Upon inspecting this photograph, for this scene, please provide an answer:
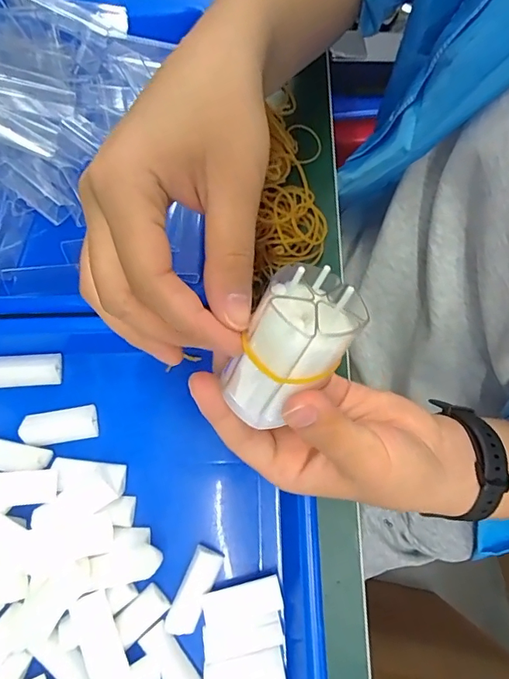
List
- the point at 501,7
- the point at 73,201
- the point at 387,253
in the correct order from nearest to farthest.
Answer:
the point at 501,7 < the point at 73,201 < the point at 387,253

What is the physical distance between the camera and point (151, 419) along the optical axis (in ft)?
1.019

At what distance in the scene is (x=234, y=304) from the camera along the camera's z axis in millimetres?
176

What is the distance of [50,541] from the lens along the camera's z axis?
10.11 inches

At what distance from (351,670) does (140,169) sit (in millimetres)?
294

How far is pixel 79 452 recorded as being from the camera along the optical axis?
29.7 centimetres

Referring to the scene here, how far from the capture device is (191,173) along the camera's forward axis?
170 millimetres

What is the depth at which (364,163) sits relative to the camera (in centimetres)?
35.4

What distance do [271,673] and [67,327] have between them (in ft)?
0.781

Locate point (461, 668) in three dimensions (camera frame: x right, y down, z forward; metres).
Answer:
(0.254, 0.404, 0.563)

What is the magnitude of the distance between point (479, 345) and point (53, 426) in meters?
0.304

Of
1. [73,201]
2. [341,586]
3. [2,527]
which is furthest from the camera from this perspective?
[73,201]

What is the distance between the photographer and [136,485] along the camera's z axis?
0.964 feet

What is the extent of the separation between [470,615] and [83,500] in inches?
30.88

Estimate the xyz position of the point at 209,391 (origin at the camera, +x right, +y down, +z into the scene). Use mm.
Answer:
(-20, 23, 198)

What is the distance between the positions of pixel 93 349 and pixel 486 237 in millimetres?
259

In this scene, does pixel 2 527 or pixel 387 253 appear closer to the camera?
pixel 2 527

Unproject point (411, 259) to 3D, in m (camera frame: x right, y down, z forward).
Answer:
(0.123, -0.063, 0.359)

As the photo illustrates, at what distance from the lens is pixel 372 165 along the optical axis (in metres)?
0.337

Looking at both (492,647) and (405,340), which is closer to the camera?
(405,340)

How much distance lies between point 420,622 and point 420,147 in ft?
2.124

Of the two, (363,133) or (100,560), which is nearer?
(100,560)

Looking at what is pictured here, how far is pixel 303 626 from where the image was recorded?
0.266 metres
